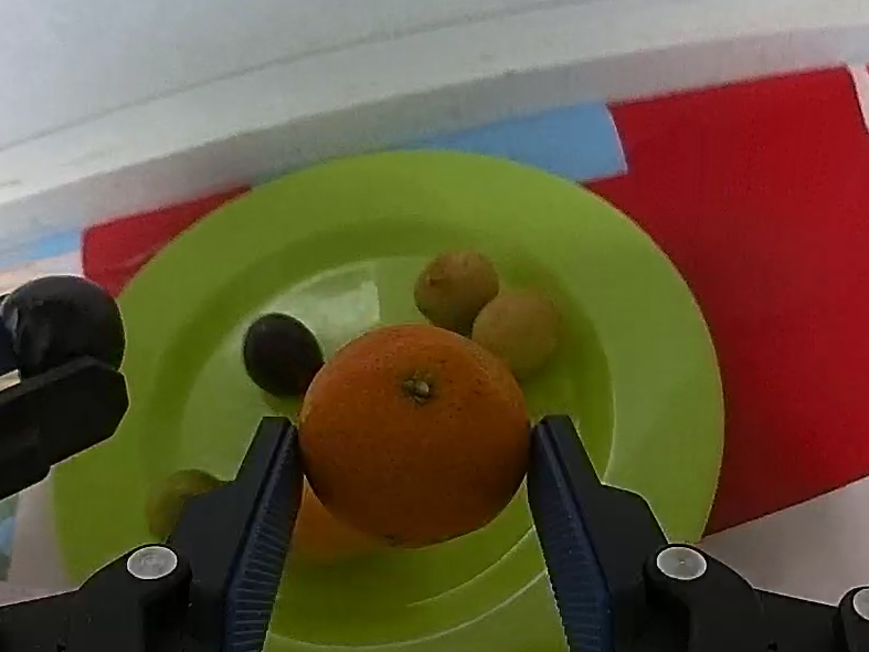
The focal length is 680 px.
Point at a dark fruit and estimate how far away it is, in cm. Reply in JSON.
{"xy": [282, 350], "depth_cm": 21.5}
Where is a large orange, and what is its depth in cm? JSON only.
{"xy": [415, 447], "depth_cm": 10.2}
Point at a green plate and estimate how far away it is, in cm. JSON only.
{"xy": [658, 375], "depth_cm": 19.3}
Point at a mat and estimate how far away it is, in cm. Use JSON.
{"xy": [790, 210], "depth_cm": 24.1}
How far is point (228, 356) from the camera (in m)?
0.241
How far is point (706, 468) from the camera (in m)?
0.166
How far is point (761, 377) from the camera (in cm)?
20.1
